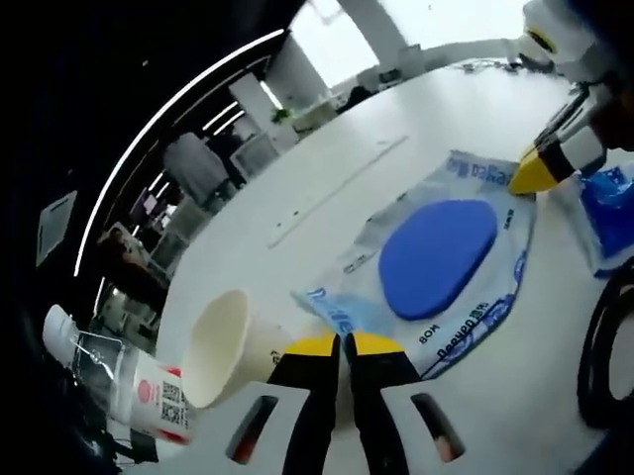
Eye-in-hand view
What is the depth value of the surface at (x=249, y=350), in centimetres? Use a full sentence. The z-distance from the camera to the surface at (x=249, y=350) is 7.6 centimetres.
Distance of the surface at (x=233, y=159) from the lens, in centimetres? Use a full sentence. The camera sees the surface at (x=233, y=159) at a depth of 162.9 centimetres.
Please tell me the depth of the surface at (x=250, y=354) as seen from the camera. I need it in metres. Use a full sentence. The surface at (x=250, y=354) has a depth from the camera of 0.076 metres.
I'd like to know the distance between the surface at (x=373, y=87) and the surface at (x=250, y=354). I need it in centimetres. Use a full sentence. The 3D distance between the surface at (x=373, y=87) and the surface at (x=250, y=354) comes to 281.1 centimetres.
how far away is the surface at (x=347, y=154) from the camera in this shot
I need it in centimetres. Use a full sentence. In camera coordinates, the surface at (x=347, y=154) has a depth of 38.8 centimetres.
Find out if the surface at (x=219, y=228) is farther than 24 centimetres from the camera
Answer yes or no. yes
